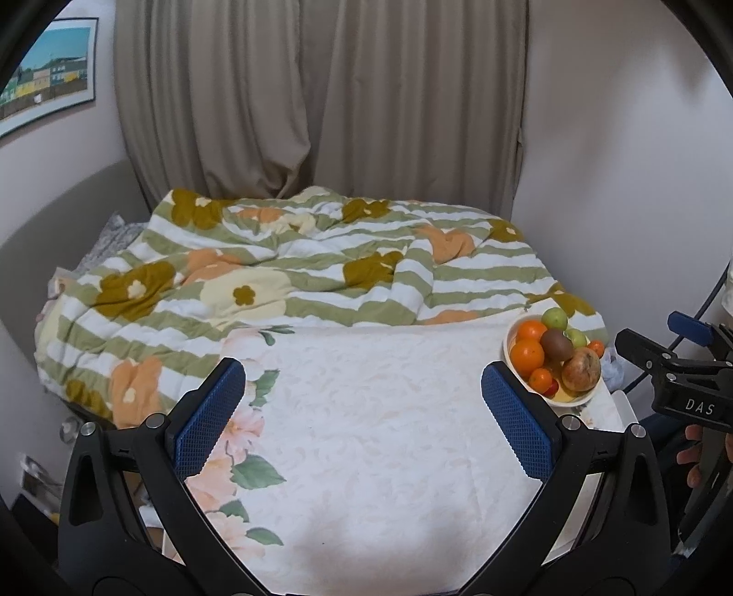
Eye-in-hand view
1. For this image, determine the depth of point x=439, y=223. Reply in plain English.
Estimated at 119.1 cm.
2. For this image, determine the depth of point x=219, y=328. Reply in plain English.
Estimated at 69.9 cm.
3. For this image, determine the depth of point x=544, y=326. Reply in plain English.
Estimated at 40.7 cm.
4. For this image, determine the depth of point x=424, y=142. Reply in plain English.
Estimated at 130.7 cm.
5. For this image, determine the depth of point x=419, y=249. Reply in plain English.
Estimated at 92.8 cm.
6. For this image, determine the depth of point x=587, y=325. Reply in plain English.
Estimated at 58.6 cm.
7. What is the distance between point x=587, y=325 and point x=424, y=142, measured point to point? Reply in plain English.
Estimated: 114.1 cm.
8. Let me know the depth of point x=549, y=200. Reply in plain English.
About 106.5 cm from the camera.
